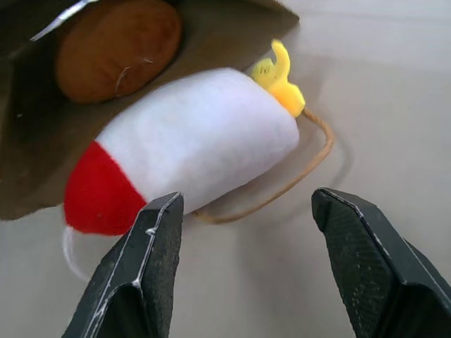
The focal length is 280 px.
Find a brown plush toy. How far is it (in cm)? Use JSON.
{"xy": [115, 47], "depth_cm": 17.8}
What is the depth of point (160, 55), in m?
0.189
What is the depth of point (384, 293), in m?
0.061
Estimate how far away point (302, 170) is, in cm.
13.5
